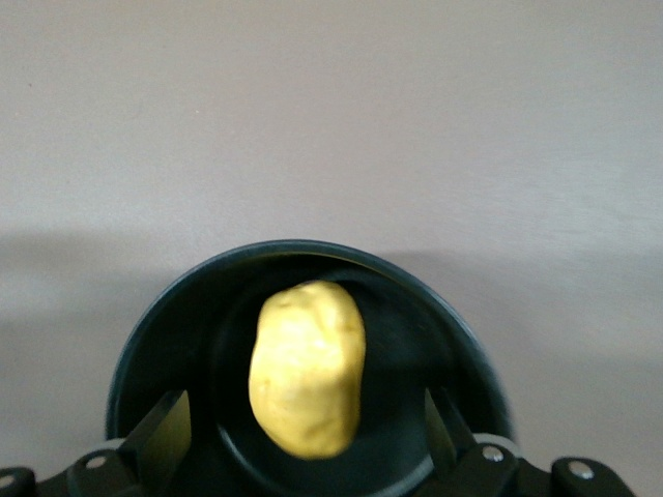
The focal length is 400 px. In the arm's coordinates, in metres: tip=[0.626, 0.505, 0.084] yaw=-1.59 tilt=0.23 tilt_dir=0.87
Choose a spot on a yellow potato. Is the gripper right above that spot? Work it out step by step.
Yellow potato: at (307, 359)
Spot straight below the gripper: (313, 388)
Offset right in the picture: about -0.003 m
Offset up in the picture: about 0.012 m
Picture right, in the arm's axes = (cos(yaw), sin(yaw)) = (cos(-1.59), sin(-1.59)) = (-0.019, -1.000)
Picture up, in the arm's axes = (-sin(yaw), cos(yaw)) = (1.000, -0.019)
Move = offset right * picture right + offset up * picture up = -0.003 * (-0.019, -1.000) + 0.012 * (1.000, -0.019) = (0.012, 0.003) m
New position = tip + move = (0.626, 0.505) + (0.012, 0.003) = (0.638, 0.508) m
Distance to move = sqrt(0.012^2 + 0.003^2) = 0.012 m
Lined up (within 0.02 m)? 0.012 < 0.02, so yes
